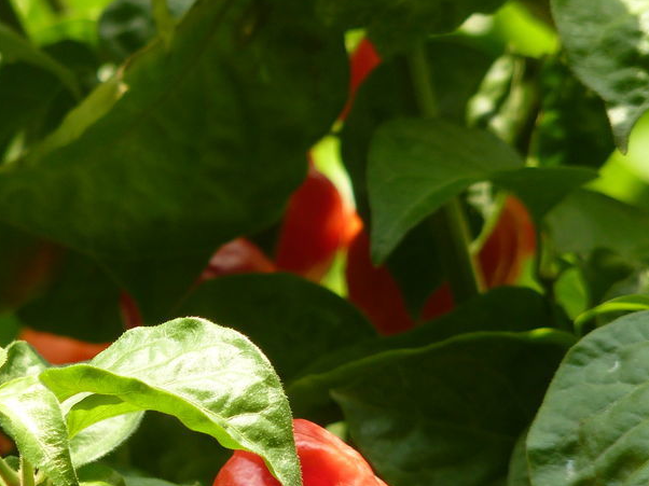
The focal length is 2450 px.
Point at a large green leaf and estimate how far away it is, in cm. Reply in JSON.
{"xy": [162, 152], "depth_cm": 51.7}
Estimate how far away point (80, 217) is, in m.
0.518
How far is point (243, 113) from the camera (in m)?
0.520
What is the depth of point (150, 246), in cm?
52.3
